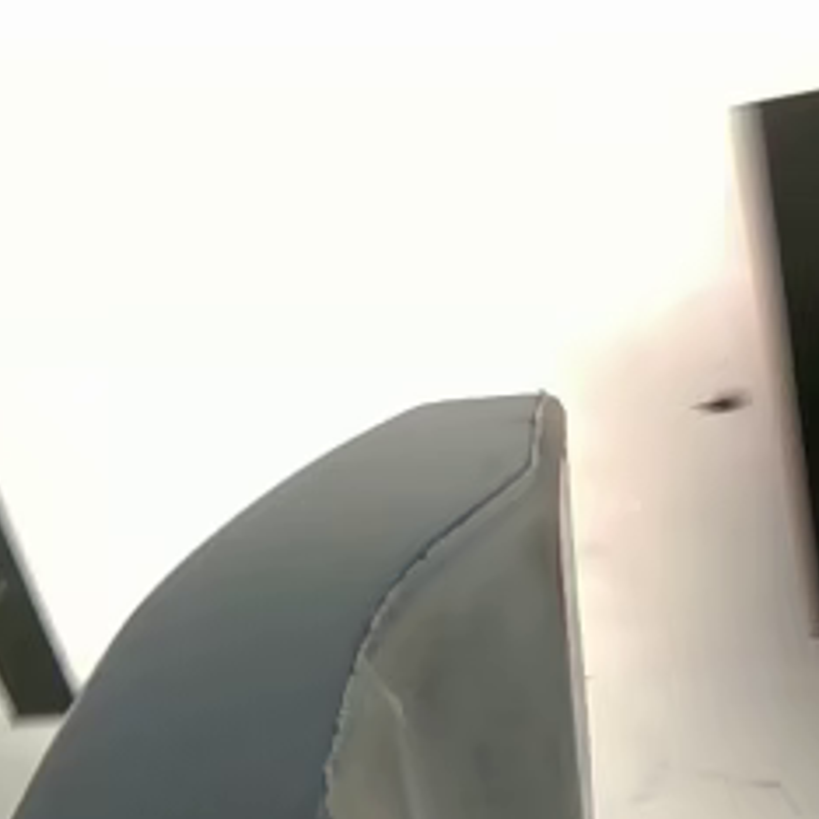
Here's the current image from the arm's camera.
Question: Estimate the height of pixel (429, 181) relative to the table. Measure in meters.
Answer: roughly 0.000 m

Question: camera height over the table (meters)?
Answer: roughly 0.247 m

